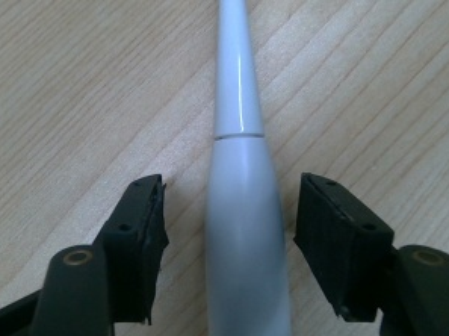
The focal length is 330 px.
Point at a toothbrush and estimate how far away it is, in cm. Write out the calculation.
Location: (242, 227)
Opposite edges: (208, 184), (276, 180)
Apparent size = sqrt((276 - 208)^2 + (184 - 180)^2) = 68 px
Physical size ≈ 2.0 cm
Depth = focal length * physical size / apparent size = 330 * 2.0 / 68 = 9.7 cm
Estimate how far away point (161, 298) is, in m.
0.12
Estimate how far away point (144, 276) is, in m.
0.07
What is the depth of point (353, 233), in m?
0.07
